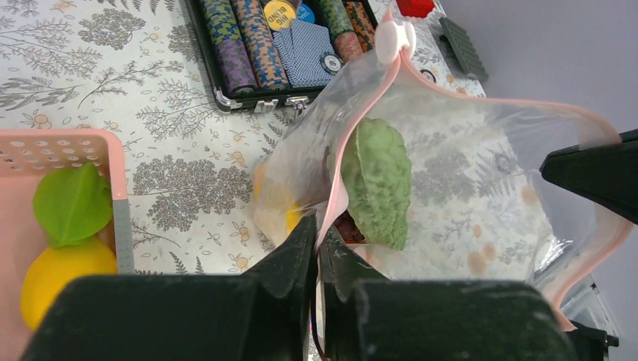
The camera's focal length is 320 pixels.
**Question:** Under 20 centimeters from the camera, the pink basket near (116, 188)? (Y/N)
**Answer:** N

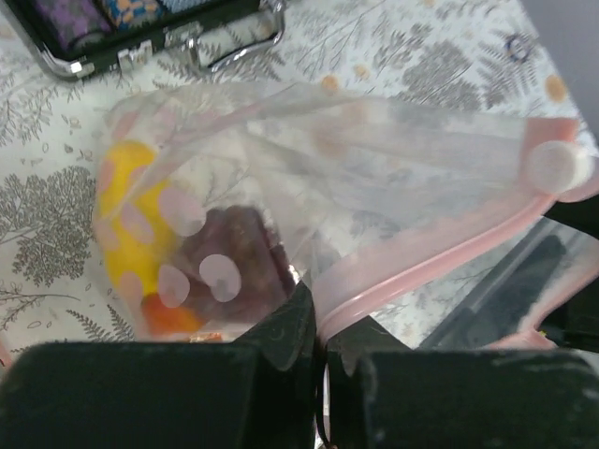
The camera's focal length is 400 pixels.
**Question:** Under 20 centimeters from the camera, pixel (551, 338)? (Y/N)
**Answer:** N

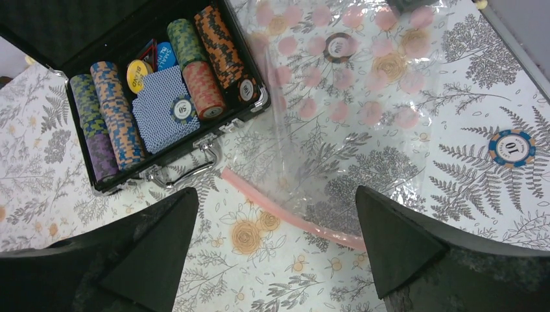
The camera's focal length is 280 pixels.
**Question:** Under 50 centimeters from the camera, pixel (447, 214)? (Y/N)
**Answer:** Y

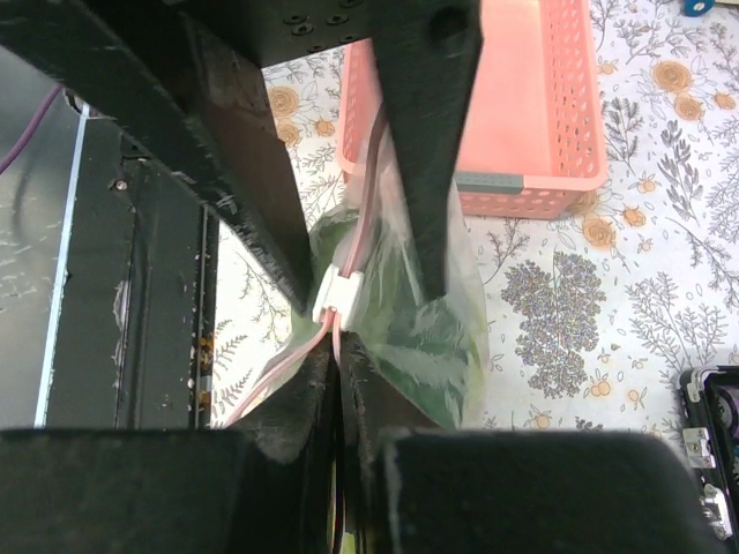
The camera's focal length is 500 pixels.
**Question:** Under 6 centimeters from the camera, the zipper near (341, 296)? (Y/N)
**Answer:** N

